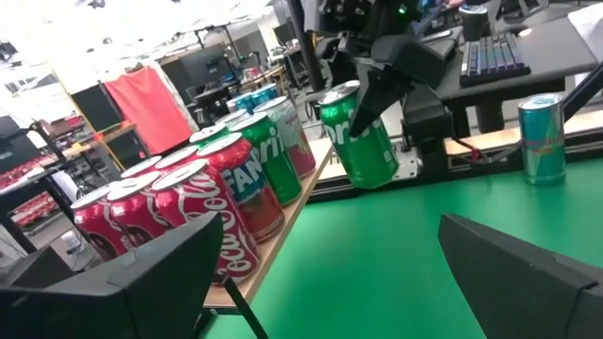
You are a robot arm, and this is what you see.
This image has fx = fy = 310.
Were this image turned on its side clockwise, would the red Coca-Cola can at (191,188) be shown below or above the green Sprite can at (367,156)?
above
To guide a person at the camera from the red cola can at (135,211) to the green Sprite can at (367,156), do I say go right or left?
right
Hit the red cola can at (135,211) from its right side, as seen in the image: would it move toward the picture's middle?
no
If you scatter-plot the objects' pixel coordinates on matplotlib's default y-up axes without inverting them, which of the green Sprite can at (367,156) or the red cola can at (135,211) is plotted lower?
the green Sprite can
